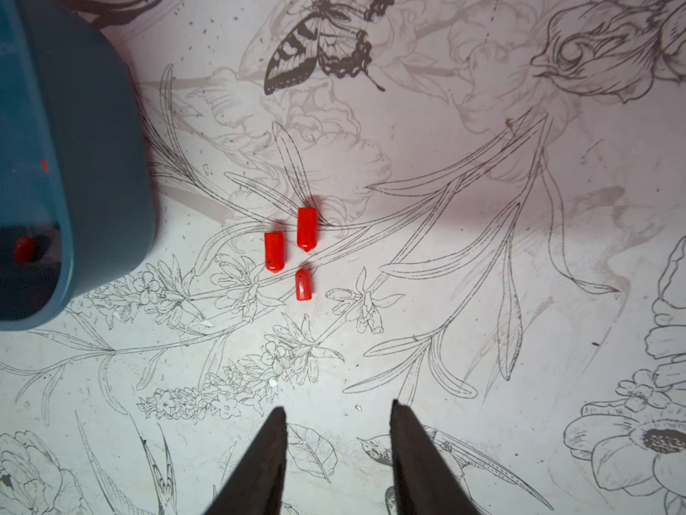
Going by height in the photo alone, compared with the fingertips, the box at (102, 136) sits higher.
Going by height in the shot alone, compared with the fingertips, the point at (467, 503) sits lower.
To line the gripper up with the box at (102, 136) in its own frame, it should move 12 cm left and 7 cm up.
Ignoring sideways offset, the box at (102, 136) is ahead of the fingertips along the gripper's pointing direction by 9 cm.
